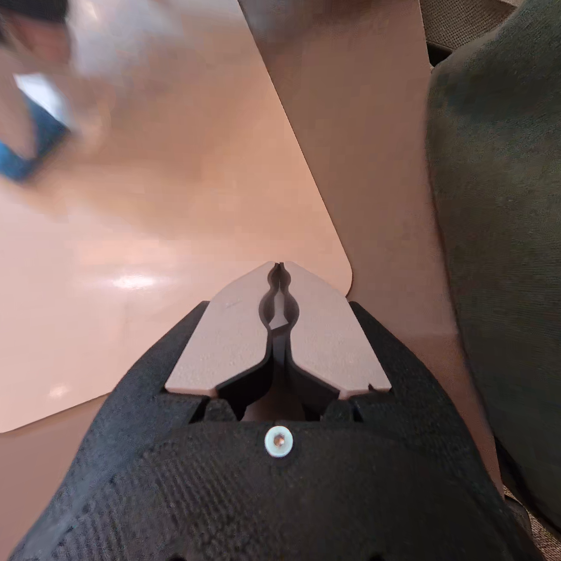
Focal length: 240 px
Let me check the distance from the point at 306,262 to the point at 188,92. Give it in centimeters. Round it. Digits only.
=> 15
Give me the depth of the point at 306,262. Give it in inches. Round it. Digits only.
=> 6
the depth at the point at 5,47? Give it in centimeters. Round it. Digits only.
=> 11
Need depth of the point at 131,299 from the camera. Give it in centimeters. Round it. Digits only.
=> 14
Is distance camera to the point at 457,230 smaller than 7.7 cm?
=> no
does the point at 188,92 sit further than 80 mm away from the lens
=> yes
